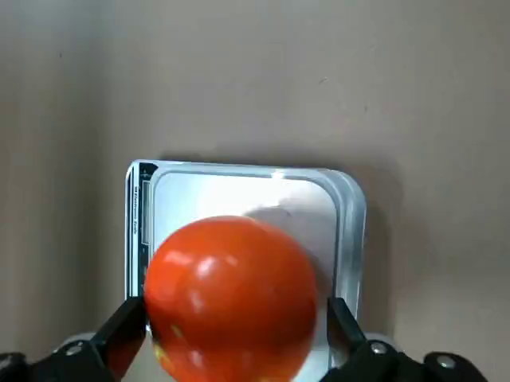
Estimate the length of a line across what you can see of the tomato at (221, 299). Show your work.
Physical size ~ 7.6 cm
Edge pixels: (145, 299), (315, 299)
Size in pixels = 315 - 145 = 170 px
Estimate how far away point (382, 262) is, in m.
0.181
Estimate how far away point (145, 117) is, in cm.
28.1
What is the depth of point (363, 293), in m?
0.187
